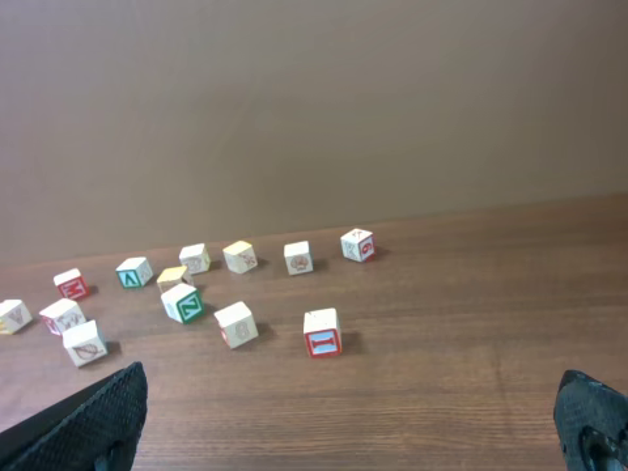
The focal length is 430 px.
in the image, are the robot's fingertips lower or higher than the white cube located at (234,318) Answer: The robot's fingertips are lower in the image.
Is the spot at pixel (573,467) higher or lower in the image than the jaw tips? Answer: The spot at pixel (573,467) is lower in the image.
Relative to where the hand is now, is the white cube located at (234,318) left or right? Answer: The answer is left.
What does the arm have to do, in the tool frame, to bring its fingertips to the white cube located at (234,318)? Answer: It's 115mm left, 173mm down and 267mm forward.
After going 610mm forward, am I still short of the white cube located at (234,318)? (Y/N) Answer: N
